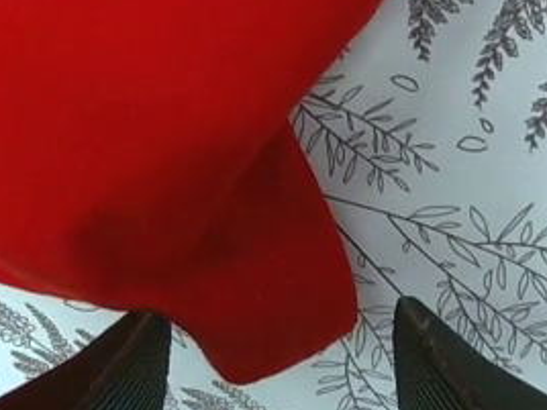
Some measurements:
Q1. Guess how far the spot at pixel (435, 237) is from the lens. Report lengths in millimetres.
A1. Around 155 mm.

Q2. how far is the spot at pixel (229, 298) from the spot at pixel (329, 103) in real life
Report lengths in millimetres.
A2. Just about 44 mm.

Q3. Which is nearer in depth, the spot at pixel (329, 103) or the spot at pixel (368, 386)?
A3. It's the spot at pixel (329, 103).

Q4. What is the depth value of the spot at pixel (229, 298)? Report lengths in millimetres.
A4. I'd say 160 mm.

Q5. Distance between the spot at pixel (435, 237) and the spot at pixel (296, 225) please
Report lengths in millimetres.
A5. That's roughly 27 mm.

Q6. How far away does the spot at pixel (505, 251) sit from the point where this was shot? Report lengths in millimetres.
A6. 154 mm from the camera.

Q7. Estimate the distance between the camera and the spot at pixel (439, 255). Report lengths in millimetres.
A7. Close to 157 mm.

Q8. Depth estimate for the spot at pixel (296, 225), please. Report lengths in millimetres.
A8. Roughly 153 mm.

